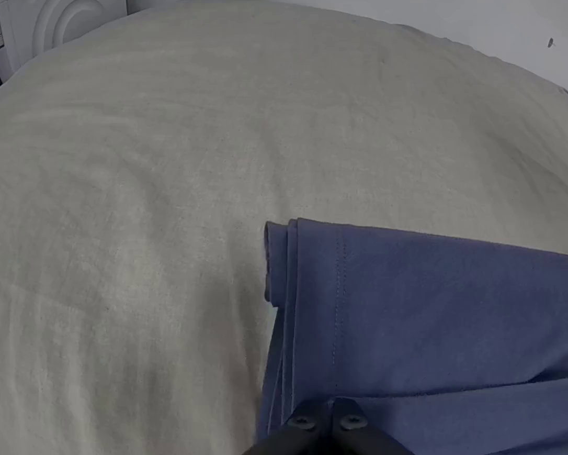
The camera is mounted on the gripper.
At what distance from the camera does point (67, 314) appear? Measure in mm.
~127 millimeters
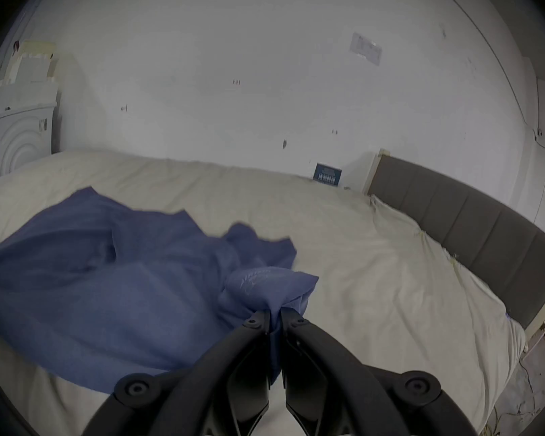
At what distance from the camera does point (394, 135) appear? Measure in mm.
~1070 millimeters
